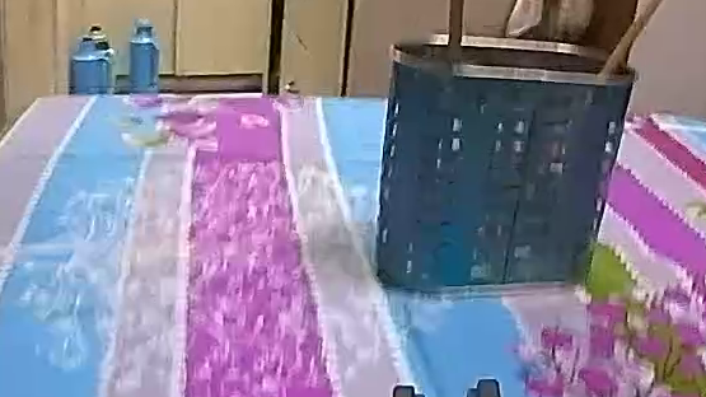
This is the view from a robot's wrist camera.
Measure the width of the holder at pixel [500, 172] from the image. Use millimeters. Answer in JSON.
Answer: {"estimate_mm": 140}
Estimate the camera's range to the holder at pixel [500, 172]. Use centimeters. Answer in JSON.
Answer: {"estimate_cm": 46.2}
